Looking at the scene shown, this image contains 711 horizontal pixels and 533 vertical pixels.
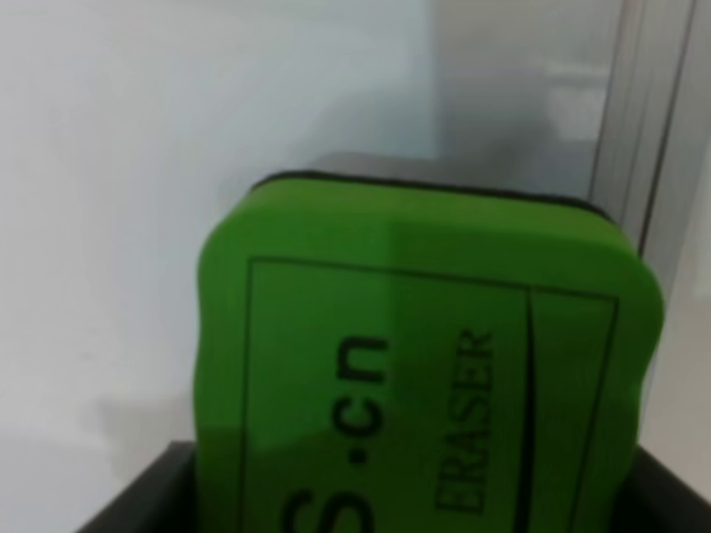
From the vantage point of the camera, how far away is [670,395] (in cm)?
15.8

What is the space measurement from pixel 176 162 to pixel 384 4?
1.87 inches

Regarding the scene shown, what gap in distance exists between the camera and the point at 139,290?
0.158m

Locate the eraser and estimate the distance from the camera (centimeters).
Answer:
(426, 395), 9.6 centimeters

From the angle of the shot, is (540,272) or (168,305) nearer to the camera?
(540,272)

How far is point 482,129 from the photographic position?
13.5 centimetres

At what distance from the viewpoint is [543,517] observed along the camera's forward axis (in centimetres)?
9.9

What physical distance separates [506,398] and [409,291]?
0.72 inches

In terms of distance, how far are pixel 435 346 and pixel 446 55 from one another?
0.192 ft

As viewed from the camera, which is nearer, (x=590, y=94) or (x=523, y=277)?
(x=523, y=277)

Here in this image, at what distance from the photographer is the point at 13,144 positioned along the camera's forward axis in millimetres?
148

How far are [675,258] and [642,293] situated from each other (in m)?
0.059

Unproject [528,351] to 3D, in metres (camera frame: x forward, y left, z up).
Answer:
(0.094, -0.021, -0.010)

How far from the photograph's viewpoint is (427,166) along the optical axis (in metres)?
0.139

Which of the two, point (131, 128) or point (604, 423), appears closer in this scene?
point (604, 423)

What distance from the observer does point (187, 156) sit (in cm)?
14.4

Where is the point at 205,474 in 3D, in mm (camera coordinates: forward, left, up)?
(101, 19, -27)

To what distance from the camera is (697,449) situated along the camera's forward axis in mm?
164
